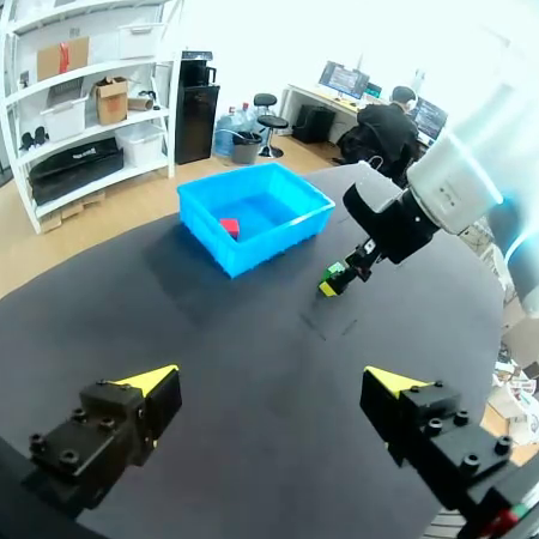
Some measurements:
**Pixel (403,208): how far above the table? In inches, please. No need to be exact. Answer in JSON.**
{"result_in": 7}

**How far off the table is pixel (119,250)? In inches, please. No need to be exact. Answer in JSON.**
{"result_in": 0}

